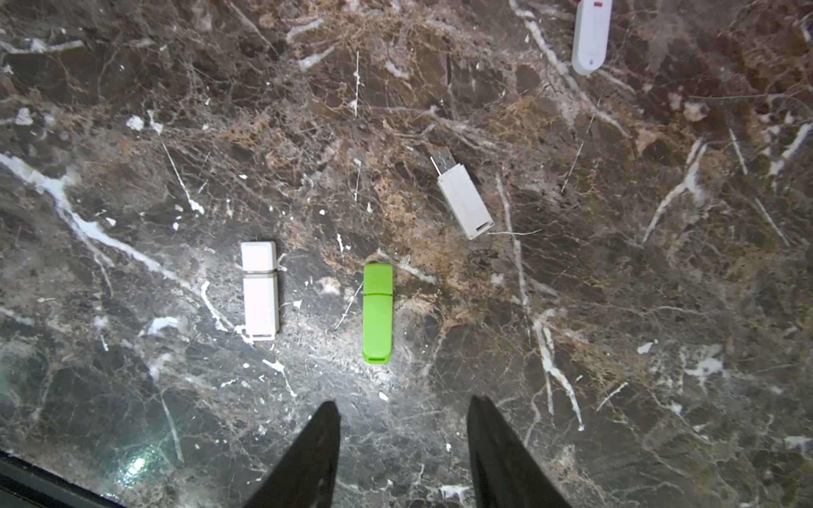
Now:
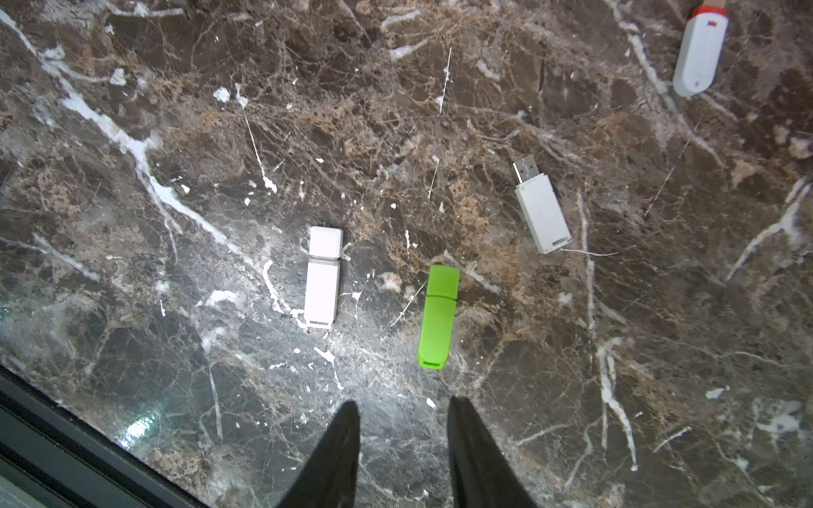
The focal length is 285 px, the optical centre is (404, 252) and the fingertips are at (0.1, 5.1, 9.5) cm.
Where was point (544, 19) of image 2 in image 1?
[444, 15]
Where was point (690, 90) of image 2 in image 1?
[586, 68]
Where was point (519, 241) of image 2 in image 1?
[447, 231]
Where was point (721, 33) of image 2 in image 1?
[607, 12]
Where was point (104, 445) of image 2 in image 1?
[63, 487]
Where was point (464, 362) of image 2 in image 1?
[410, 353]
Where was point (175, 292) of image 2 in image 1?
[115, 325]
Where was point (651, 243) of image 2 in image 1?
[570, 216]
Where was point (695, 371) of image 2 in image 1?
[625, 330]
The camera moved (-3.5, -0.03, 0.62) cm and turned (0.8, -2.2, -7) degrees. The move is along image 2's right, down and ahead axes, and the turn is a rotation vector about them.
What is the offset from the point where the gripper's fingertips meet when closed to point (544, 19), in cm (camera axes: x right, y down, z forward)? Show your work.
In image 1: (444, 15)
Lens distortion: small
With the camera's turn undone = (444, 15) rotated by (-0.8, 2.2, 7) degrees = (483, 27)
Disparity in x = 483 - 544 = -61 px
Pixels from centre = 483 - 404 = 79 px
Depth = (focal length * move right - pixels from centre * move ahead) / disparity = (285 * (-3.5) - 79 * 0.62) / (-61) = (-997.5 - 48.98) / (-61) = -1046.48 / (-61) = 17.2 cm
Right of the camera: about 8.5 cm
Down from the camera: about -13.2 cm
From the fingertips = (right, down, depth) - fingertips = (8.5, -13.2, 17.2) - (0.1, 5.1, 9.5) = (8.4, -18.3, 7.7) cm
Would the fingertips close on that exact spot? no
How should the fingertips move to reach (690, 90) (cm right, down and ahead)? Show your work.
In image 1: (586, 68)
Lens distortion: small
With the camera's turn undone = (586, 68) rotated by (-0.8, 2.2, 7) degrees = (622, 93)
Disparity in x = 622 - 690 = -68 px
Pixels from centre = 622 - 404 = 218 px
Depth = (focal length * move right - pixels from centre * move ahead) / disparity = (285 * (-3.5) - 218 * 0.62) / (-68) = (-997.5 - 135.16) / (-68) = -1132.66 / (-68) = 16.7 cm
Right of the camera: about 16.8 cm
Down from the camera: about -9.0 cm
From the fingertips = (right, down, depth) - fingertips = (16.8, -9.0, 16.7) - (0.1, 5.1, 9.5) = (16.7, -14.1, 7.2) cm
Would the fingertips close on that exact spot? no
